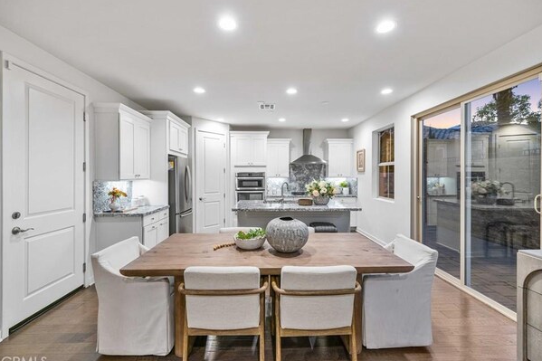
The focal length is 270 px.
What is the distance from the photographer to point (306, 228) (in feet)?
7.04

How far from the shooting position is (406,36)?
236 cm

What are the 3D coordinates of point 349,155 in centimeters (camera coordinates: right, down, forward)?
(198, -64, 691)

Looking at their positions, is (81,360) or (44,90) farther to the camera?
(44,90)

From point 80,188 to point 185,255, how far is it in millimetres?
1929

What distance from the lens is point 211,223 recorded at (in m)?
5.82

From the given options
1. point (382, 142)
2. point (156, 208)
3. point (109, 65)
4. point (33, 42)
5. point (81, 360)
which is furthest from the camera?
point (382, 142)

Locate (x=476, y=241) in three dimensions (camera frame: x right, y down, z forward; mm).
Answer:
(2324, 683, 3108)

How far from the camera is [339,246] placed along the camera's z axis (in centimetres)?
236

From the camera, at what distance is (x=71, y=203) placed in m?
3.03

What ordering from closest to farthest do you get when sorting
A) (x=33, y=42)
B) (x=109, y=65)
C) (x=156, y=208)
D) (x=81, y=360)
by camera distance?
(x=81, y=360) → (x=33, y=42) → (x=109, y=65) → (x=156, y=208)

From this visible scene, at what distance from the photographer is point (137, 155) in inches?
157

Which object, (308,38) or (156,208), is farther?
(156,208)

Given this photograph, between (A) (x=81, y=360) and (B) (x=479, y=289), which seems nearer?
(A) (x=81, y=360)

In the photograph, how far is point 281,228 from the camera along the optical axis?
2096mm

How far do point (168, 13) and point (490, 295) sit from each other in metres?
4.00

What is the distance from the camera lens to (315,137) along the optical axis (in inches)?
285

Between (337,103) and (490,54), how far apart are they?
2220 millimetres

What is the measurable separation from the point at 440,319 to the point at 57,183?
13.0ft

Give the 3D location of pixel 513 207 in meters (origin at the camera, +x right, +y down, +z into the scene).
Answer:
(2.34, 0.26, 2.64)

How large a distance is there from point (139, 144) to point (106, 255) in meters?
2.39

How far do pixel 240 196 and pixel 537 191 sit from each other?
198 inches

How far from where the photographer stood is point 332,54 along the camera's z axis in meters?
2.72
